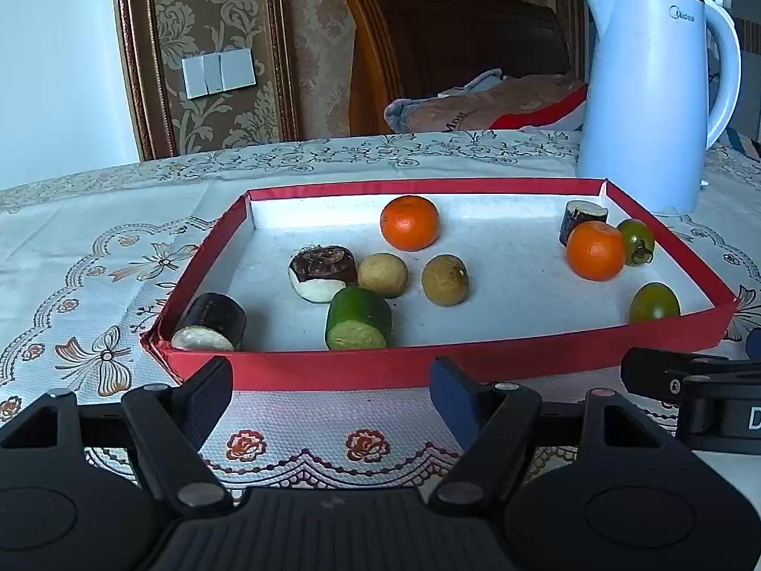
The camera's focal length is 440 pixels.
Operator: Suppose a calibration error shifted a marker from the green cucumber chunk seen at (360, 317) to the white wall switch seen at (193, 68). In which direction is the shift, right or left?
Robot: Left.
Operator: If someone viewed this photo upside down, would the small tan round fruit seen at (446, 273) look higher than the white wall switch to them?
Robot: Yes.
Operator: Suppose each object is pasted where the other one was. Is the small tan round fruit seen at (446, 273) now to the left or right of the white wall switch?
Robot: Left.
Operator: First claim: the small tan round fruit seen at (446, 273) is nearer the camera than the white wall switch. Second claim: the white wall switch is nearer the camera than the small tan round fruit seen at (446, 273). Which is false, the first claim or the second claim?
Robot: The second claim.
